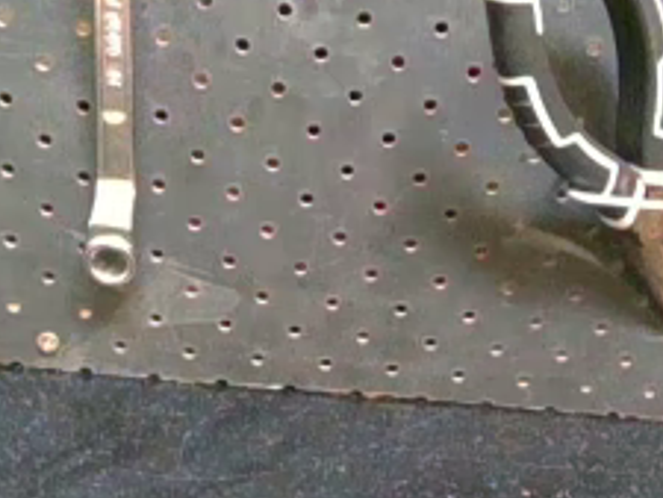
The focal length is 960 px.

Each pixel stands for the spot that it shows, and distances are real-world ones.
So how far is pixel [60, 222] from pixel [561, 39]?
Close to 18.5 cm.
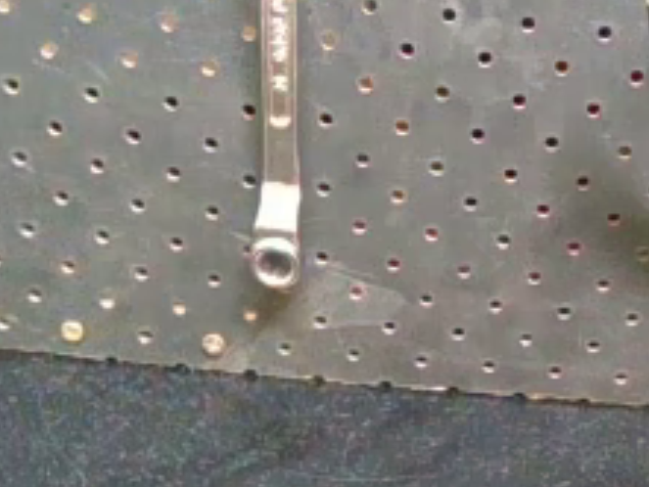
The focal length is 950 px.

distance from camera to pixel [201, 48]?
Roughly 33.6 cm.
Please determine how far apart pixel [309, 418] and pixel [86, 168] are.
Around 11.7 cm.
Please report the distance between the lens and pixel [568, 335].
Looks like 35.2 cm.
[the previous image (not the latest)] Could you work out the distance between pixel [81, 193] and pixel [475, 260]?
About 14.3 cm, straight-line.
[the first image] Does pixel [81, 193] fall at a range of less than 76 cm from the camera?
Yes
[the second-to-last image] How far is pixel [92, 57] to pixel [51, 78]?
Straight line: 1.6 cm.
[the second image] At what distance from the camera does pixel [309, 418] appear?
The depth is 35.7 cm.
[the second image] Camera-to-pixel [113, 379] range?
37.8 cm, roughly.
